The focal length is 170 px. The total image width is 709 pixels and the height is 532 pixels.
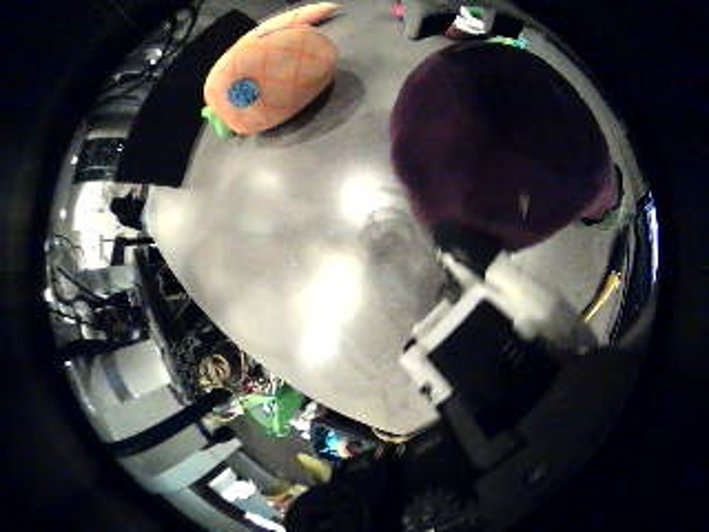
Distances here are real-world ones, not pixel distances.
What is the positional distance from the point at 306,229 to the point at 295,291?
0.048 meters

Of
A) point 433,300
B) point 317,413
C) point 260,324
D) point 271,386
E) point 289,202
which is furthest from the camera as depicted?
point 317,413

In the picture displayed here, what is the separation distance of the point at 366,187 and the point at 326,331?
10.4 centimetres

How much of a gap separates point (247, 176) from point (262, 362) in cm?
19.0

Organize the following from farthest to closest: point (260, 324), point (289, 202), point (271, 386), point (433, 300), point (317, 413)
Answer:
point (317, 413)
point (271, 386)
point (260, 324)
point (289, 202)
point (433, 300)

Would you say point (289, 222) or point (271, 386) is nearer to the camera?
point (289, 222)

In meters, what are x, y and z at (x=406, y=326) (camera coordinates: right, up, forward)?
(0.035, -0.041, 0.100)

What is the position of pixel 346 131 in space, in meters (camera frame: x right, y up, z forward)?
(-0.004, 0.092, 0.099)

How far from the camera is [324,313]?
0.384 feet

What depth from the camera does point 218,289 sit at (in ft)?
0.526

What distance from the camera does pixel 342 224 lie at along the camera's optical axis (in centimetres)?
10.7

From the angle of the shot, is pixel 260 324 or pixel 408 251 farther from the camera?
pixel 260 324

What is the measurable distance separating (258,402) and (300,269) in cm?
106.6

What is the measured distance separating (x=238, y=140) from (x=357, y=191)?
0.160m

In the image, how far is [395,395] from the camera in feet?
0.349

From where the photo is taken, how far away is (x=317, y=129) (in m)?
0.106

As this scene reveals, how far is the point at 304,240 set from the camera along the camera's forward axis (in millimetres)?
117

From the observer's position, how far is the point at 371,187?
99 mm

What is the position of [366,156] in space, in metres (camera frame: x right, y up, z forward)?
(0.010, 0.069, 0.097)

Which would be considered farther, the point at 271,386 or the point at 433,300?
the point at 271,386

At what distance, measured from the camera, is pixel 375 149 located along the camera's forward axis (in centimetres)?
9.5

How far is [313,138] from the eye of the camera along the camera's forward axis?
10.8 cm

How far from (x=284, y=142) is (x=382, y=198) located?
0.324 feet
